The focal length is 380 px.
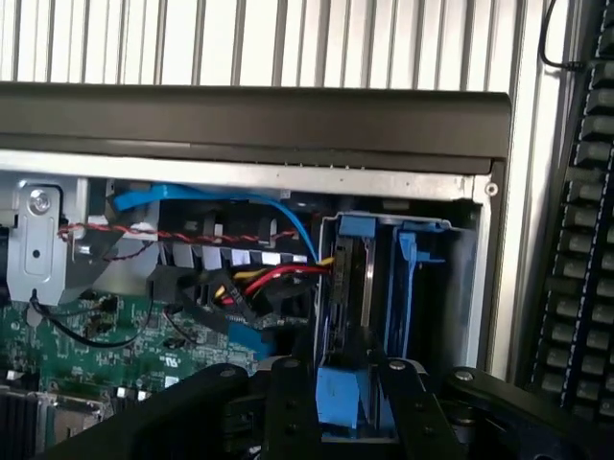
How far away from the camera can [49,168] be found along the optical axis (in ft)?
0.623

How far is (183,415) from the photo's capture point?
8.3cm

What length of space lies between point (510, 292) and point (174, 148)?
0.286 metres

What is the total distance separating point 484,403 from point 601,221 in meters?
0.254

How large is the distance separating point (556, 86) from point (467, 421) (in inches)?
12.52

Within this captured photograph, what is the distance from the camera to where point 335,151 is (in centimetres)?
16.4

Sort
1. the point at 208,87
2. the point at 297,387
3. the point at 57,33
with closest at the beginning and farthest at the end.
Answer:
the point at 297,387, the point at 208,87, the point at 57,33

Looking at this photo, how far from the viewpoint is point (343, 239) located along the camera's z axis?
0.183 meters

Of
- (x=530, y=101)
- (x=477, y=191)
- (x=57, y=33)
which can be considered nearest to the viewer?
(x=477, y=191)

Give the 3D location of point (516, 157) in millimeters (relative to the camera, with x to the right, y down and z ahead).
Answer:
(176, -64, 314)

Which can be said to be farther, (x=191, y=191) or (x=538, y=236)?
(x=538, y=236)

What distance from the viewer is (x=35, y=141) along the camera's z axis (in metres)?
0.190

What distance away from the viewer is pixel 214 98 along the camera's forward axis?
173mm

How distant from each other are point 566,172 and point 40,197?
0.395 metres

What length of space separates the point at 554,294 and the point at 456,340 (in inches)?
5.79

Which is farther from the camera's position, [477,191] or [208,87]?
[208,87]

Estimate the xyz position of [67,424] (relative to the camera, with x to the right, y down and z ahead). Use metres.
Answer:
(-0.233, 0.185, 0.363)

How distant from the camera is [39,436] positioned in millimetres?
369

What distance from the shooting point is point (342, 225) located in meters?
0.177

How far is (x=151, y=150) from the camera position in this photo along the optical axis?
0.179 m

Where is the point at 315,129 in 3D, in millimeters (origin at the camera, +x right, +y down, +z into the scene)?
(4, -45, 164)

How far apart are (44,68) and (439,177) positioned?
42.6 cm

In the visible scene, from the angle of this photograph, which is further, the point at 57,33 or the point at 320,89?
the point at 57,33
